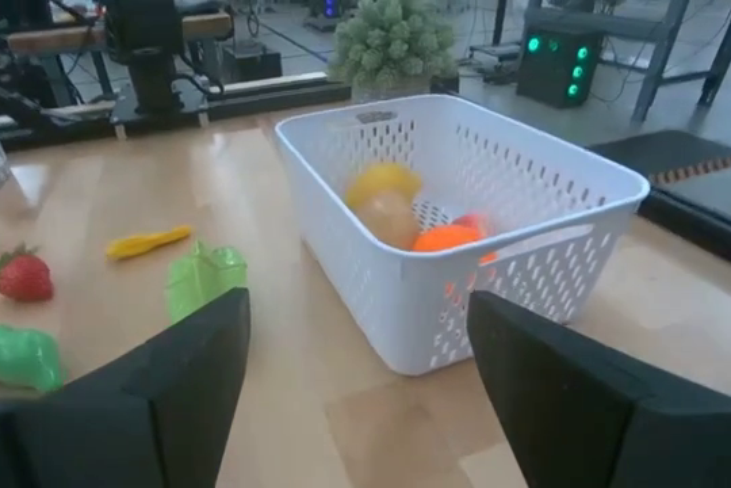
From the look of it, the strawberry at pixel <18, 271> is 29.1cm from the camera.
To line up with the strawberry at pixel <18, 271>, the gripper must shift left.
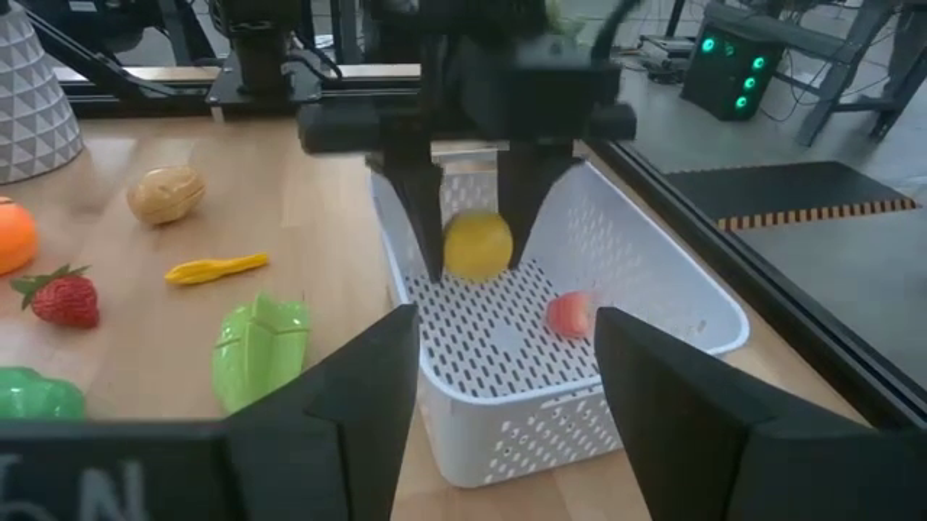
From the look of it, the yellow toy fruit at pixel <478, 236> is 26.7cm from the camera.
To line up with the strawberry at pixel <60, 294>, the gripper must shift left.
